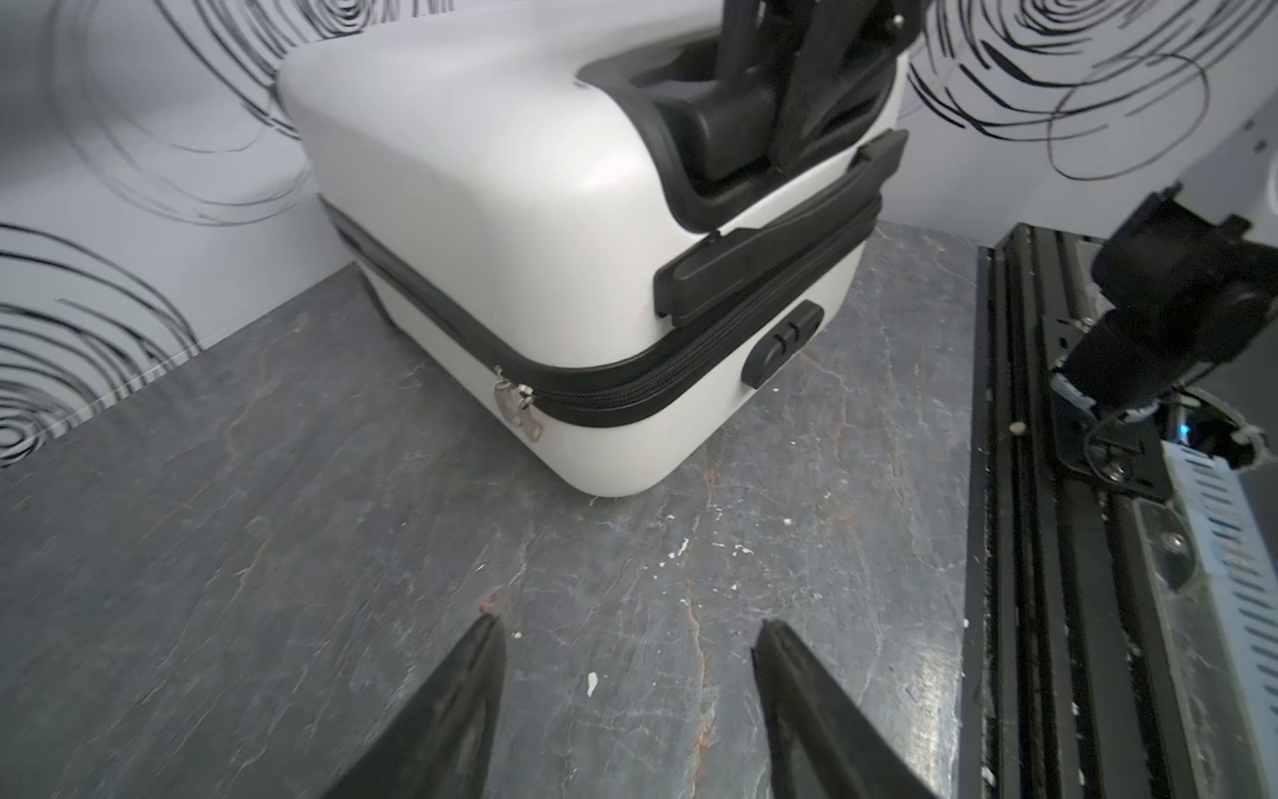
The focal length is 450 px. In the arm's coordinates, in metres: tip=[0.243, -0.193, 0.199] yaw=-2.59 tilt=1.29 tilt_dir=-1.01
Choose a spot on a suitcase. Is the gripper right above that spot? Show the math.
Suitcase: pixel (601, 178)
Going straight down, the gripper lands: below the image
Gap right in the image ≈ -0.010 m
Gap up in the image ≈ 0.132 m
Image right, in the arm's axes = (cos(yaw), sin(yaw)) = (cos(-2.59), sin(-2.59)) = (-0.852, -0.524)
Image up, in the arm's axes = (-sin(yaw), cos(yaw)) = (0.524, -0.852)
Move = gap right × image right + gap up × image up = -0.010 × (-0.852, -0.524) + 0.132 × (0.524, -0.852) = (0.078, -0.107) m
New position = tip + move = (0.243, -0.193) + (0.078, -0.107) = (0.321, -0.300) m
Distance to move = √(0.078² + (-0.107)²) = 0.132 m
Lined up (within 0.02 m)? 0.132 ≥ 0.02, so no
